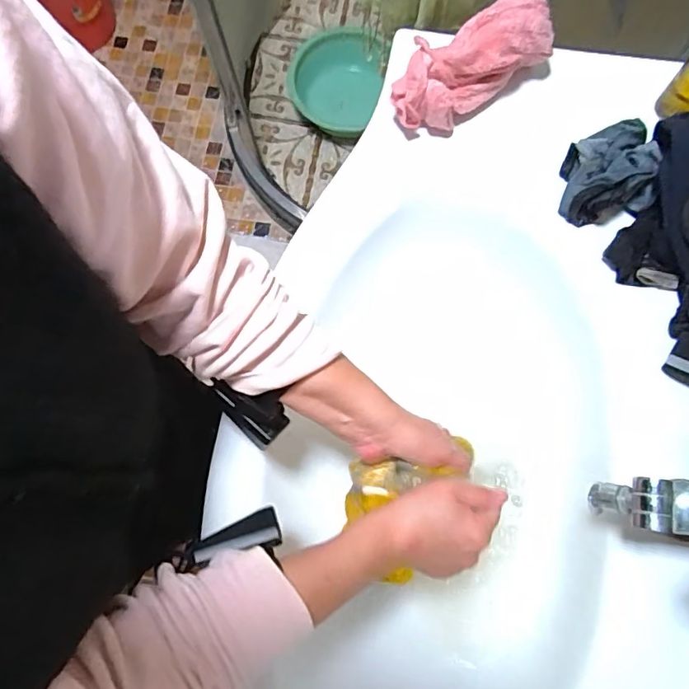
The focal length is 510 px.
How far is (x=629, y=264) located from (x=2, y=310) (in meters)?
0.552

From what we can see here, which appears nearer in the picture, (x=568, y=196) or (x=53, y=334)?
(x=53, y=334)

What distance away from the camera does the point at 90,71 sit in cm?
25.0

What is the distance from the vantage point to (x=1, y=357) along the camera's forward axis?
0.673ft

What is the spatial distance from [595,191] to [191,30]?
1.769 metres

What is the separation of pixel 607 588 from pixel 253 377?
0.457 metres

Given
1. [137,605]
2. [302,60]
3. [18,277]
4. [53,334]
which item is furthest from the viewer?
[302,60]

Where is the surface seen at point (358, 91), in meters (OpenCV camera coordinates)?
(0.043, -0.805, 1.623)

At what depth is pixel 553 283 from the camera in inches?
22.55

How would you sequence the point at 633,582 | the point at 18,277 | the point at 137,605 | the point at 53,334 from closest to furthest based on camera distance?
1. the point at 18,277
2. the point at 53,334
3. the point at 137,605
4. the point at 633,582

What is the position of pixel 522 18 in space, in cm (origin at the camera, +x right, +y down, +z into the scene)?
(18.9, -34.5, 53.8)

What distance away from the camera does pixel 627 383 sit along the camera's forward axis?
56.2cm

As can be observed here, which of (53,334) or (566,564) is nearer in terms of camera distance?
(53,334)

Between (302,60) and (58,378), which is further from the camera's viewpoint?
(302,60)

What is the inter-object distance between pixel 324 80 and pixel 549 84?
120.3 cm

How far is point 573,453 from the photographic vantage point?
23.44 inches

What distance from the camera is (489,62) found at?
1.747 feet

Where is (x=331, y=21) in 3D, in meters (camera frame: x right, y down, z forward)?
(-0.045, -1.132, 1.782)

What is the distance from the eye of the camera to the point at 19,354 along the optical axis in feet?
0.699

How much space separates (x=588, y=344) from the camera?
0.570 m

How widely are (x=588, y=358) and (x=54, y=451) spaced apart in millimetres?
530

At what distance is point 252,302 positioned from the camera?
377mm

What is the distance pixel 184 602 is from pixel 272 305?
21.2 cm
